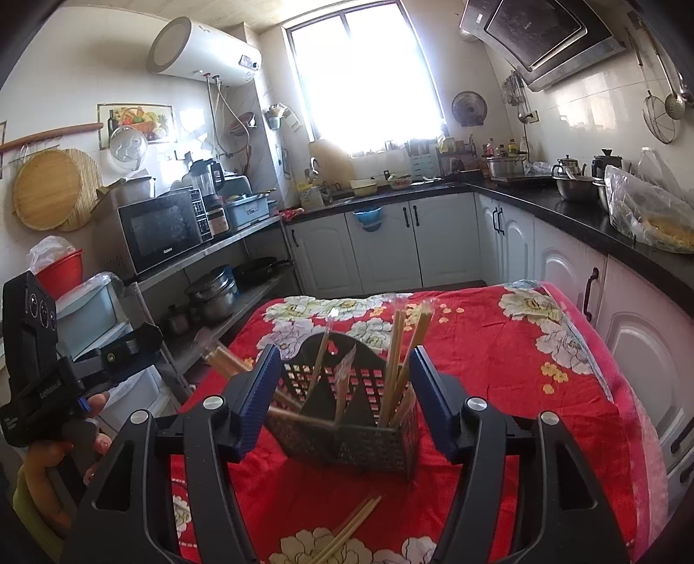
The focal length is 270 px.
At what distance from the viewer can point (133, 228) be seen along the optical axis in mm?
720

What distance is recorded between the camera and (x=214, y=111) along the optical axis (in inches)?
55.39

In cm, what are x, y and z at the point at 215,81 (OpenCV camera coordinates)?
(-92.1, -144.6, 130.7)

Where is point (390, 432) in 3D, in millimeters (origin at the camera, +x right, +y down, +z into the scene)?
(39, 127, 204)

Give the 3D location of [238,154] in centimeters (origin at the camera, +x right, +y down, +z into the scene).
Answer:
(-82.1, -101.0, 175.8)

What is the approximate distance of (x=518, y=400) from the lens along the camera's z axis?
27.2cm

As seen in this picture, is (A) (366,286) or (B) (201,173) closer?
(B) (201,173)

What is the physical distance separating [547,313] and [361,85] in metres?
2.24

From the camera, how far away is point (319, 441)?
257 mm

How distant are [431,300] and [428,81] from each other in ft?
6.84

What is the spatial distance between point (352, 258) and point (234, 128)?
134.3 cm

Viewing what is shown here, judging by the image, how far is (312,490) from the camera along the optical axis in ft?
0.80

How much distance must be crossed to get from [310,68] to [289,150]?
0.86 m

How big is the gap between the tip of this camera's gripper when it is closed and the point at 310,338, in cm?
16.2

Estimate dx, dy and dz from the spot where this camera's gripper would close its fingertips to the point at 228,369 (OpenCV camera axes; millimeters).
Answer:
(-125, 53, 126)

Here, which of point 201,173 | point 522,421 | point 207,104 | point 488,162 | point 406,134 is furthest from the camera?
point 406,134

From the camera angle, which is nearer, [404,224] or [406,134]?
[404,224]

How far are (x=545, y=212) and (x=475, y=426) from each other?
731 mm

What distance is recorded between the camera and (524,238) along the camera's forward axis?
0.79 meters

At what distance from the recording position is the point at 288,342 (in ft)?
1.84

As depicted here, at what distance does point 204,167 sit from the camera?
1.13m

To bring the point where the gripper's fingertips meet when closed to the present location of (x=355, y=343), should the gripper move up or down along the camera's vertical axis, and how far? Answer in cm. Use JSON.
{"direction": "down", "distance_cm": 2.2}

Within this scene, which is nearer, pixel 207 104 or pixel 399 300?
pixel 399 300

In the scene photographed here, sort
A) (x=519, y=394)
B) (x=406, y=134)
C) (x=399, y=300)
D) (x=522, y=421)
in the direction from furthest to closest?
(x=406, y=134) → (x=399, y=300) → (x=519, y=394) → (x=522, y=421)

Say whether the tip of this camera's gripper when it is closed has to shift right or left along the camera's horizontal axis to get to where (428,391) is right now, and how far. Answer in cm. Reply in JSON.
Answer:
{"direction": "right", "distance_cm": 3.0}

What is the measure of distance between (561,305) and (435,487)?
1.480 ft

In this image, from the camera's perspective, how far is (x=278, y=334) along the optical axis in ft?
1.95
